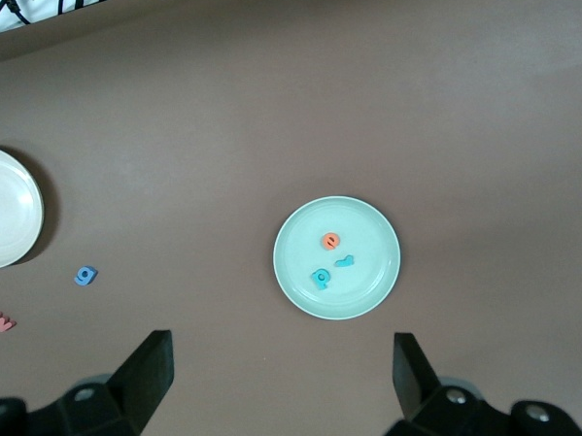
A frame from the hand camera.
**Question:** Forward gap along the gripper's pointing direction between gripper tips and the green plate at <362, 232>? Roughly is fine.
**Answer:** 0.44 m

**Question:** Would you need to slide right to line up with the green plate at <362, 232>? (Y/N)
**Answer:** Y

